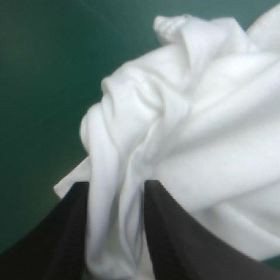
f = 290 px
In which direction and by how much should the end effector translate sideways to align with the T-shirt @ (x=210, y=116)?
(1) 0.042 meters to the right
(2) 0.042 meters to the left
(1) 0.042 meters to the right
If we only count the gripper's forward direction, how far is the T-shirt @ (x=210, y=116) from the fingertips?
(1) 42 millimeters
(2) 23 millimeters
(2) 23 millimeters
